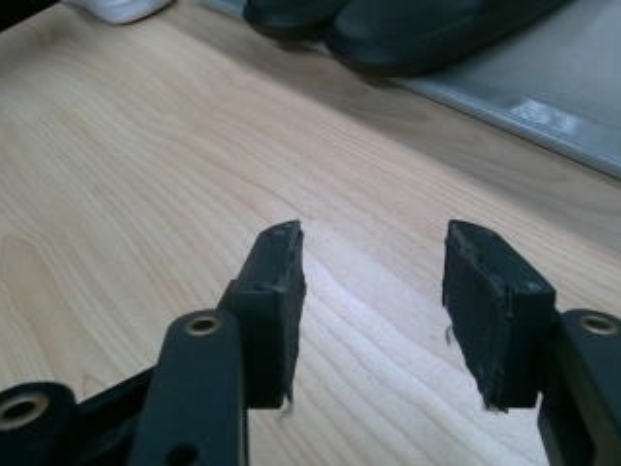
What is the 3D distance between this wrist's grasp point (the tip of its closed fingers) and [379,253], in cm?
8.9

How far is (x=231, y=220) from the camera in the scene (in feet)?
0.77

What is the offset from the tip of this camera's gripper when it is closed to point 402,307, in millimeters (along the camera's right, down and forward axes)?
(23, 24, 69)

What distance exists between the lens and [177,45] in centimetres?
36.9

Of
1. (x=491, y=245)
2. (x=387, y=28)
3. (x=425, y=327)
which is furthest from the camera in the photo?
(x=387, y=28)

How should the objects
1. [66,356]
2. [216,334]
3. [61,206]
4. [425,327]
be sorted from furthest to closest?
1. [61,206]
2. [66,356]
3. [425,327]
4. [216,334]

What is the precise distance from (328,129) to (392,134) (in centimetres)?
4.1

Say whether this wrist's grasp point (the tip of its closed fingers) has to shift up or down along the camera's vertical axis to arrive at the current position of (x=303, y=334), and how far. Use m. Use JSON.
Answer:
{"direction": "down", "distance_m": 0.036}

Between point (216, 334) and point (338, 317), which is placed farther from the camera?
point (338, 317)

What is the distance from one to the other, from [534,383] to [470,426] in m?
0.08

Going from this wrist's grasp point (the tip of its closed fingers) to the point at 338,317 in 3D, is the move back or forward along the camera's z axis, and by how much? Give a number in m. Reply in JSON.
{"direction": "forward", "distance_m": 0.073}

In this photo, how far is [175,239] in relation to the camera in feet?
0.77

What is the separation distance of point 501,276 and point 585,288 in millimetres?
118

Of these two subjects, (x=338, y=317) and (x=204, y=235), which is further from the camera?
(x=204, y=235)

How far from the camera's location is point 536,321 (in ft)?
0.24

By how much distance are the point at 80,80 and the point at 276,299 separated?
1.251 feet

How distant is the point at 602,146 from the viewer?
0.20 meters

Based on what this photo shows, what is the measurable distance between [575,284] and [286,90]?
0.22 meters

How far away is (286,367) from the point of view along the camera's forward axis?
78mm

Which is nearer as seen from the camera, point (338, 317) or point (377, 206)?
point (338, 317)

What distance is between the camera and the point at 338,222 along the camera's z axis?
0.707ft

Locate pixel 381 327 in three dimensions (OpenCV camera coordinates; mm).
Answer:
(30, 40, 177)

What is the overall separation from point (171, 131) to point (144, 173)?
0.130ft

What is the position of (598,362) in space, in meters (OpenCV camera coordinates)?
(0.043, 0.019, 0.060)

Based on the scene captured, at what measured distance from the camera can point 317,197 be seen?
0.23m

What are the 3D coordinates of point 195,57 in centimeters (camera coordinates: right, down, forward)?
(-9.4, -14.4, 35.1)

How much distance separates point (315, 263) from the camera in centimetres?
20.4
